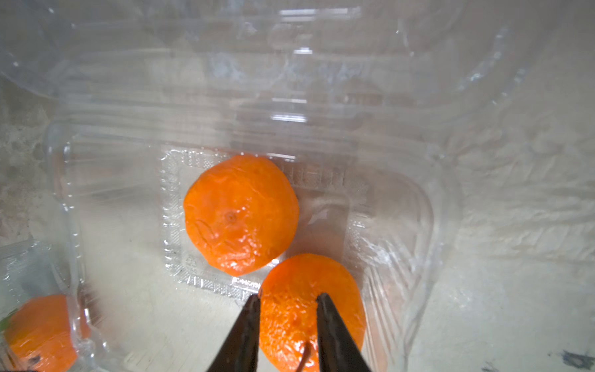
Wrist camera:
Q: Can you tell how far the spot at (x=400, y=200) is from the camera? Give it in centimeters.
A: Around 12.6 centimeters.
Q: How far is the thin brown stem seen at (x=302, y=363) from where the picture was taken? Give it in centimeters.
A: Around 9.5 centimeters.
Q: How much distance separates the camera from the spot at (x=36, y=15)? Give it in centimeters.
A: About 15.5 centimeters.
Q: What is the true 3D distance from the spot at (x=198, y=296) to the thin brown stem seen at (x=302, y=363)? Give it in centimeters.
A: That's roughly 11.1 centimeters.
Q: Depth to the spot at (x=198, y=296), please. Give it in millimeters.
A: About 172 millimeters.
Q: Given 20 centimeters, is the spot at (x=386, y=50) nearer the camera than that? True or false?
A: true
